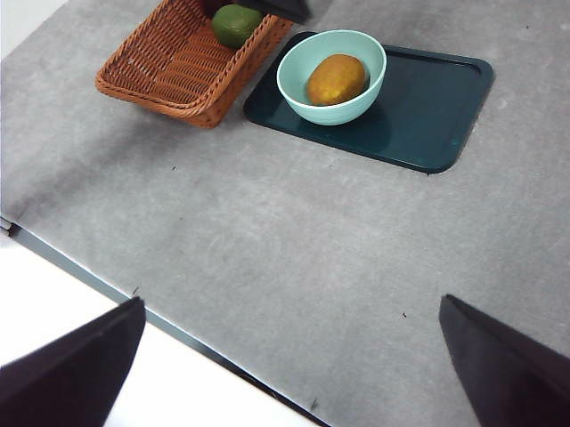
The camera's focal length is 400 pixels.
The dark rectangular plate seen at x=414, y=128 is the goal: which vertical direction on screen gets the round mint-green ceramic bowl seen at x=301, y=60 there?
Down
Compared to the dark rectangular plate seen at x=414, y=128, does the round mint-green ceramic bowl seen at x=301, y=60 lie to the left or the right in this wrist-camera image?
Left
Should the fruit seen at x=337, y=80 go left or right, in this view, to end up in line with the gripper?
Left
